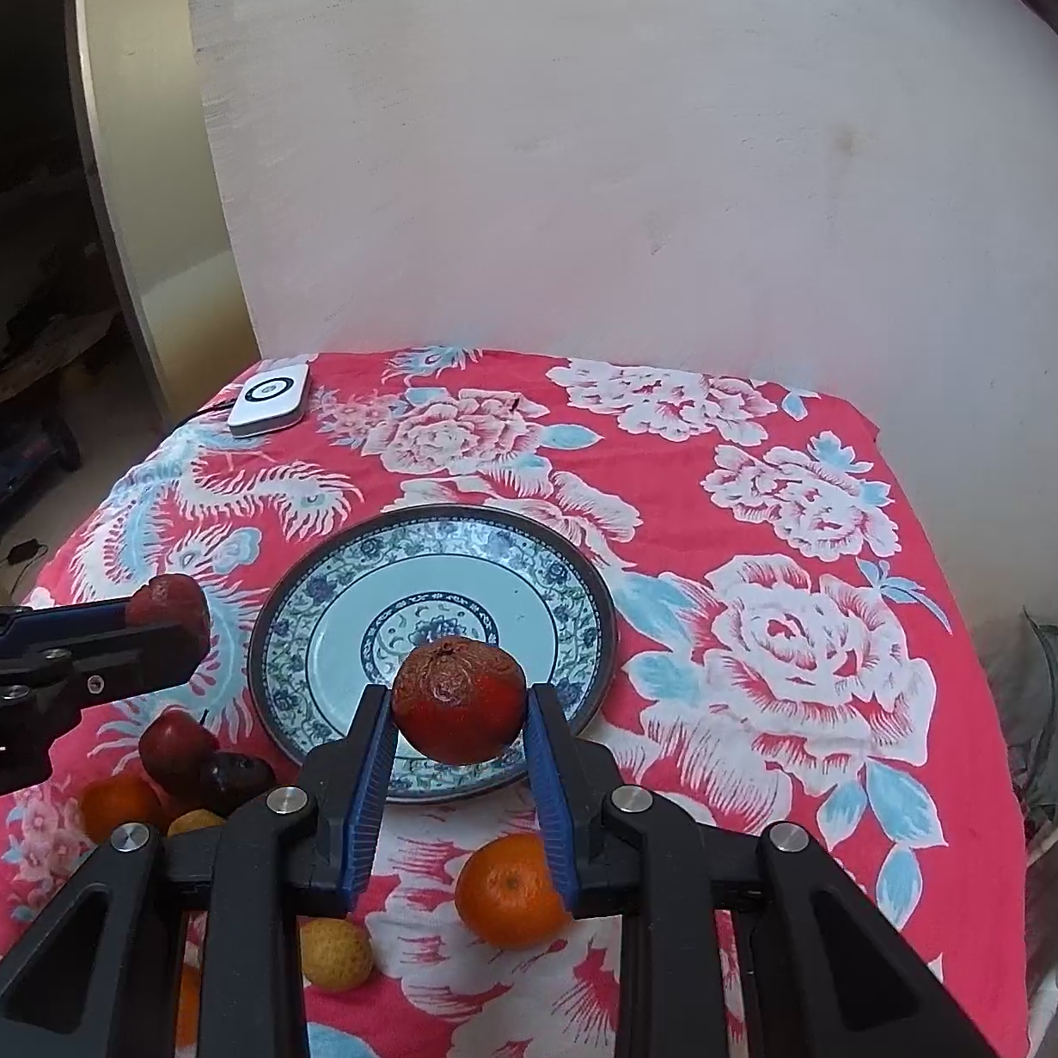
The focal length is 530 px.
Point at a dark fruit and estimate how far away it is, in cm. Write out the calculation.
Location: (459, 698)
Opposite edges: (392, 700), (525, 700)
Apparent size = 525 − 392 = 133 px
True size ≈ 2.9 cm
Distance from the camera = focal length × true size ÷ apparent size = 530 × 2.9 ÷ 133 = 11.6 cm
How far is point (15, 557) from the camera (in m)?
1.169
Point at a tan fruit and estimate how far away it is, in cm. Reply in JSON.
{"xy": [334, 950], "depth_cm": 11.8}
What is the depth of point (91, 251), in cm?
201.7
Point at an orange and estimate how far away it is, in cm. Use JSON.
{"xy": [506, 900], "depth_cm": 12.0}
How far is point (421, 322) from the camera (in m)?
0.421
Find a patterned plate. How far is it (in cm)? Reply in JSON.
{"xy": [406, 577], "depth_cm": 24.3}
